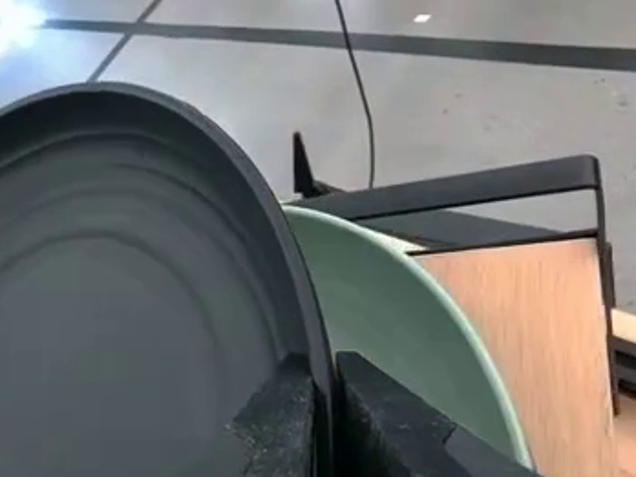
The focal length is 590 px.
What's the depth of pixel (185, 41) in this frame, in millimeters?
Approximately 2466 millimeters.

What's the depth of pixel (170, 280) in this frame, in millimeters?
Approximately 144 millimeters.

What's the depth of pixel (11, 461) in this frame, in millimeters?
Approximately 145 millimeters.

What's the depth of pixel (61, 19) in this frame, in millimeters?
Approximately 3184 millimeters.

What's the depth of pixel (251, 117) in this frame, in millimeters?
Approximately 1981 millimeters.

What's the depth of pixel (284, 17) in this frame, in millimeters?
Approximately 2251 millimeters.

